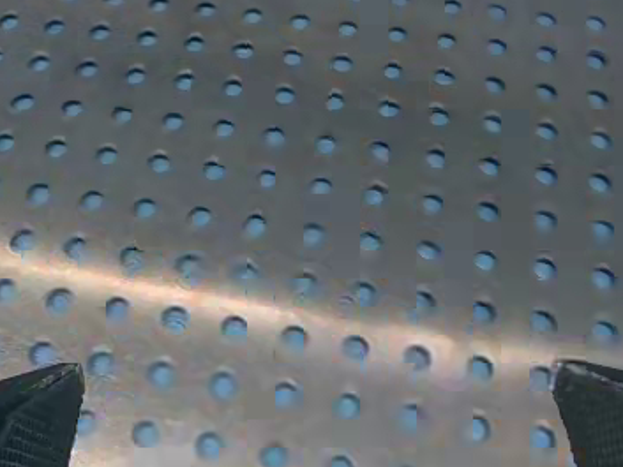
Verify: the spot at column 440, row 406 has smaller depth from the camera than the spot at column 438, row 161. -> Yes.
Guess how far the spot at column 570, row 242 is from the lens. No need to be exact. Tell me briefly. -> Its depth is about 22 cm.
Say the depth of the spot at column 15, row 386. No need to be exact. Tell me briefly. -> The camera is 8 cm from the spot at column 15, row 386.
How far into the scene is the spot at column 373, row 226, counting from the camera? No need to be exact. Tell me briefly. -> The spot at column 373, row 226 sits about 21 cm away.
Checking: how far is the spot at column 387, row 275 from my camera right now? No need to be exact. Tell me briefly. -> The spot at column 387, row 275 sits about 20 cm away.
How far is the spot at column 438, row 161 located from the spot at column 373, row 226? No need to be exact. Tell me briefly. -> My estimate is 3 cm.
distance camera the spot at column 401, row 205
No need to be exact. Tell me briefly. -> I'd estimate 22 cm.
